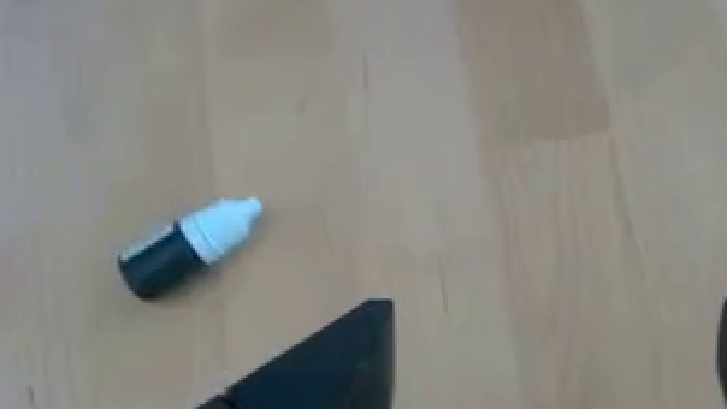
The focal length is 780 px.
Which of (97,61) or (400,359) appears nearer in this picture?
(400,359)

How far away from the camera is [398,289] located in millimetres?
263

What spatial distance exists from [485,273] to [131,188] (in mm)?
128

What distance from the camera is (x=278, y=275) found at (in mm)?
270

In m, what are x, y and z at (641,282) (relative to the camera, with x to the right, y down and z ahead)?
(0.093, 0.026, 0.253)

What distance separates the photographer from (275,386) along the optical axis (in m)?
0.079

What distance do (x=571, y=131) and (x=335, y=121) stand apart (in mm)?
84

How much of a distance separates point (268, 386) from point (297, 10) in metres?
0.236

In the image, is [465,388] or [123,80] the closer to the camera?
[465,388]

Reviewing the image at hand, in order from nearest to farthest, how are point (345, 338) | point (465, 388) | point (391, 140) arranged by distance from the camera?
point (345, 338)
point (465, 388)
point (391, 140)

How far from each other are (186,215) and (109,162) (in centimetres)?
3.6

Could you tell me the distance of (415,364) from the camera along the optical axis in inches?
10.08

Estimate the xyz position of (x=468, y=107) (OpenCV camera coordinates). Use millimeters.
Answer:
(38, -35, 278)

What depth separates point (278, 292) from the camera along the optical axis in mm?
269

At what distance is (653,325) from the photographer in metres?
0.248

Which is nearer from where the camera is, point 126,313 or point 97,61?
point 126,313

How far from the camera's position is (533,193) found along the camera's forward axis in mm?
266

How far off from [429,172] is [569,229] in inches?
2.06

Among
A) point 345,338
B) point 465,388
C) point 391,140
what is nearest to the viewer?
point 345,338

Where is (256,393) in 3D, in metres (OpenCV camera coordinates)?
(-0.010, 0.018, 0.078)

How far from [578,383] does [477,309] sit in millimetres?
41

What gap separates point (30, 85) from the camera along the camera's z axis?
303 mm

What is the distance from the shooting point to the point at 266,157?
28.3cm
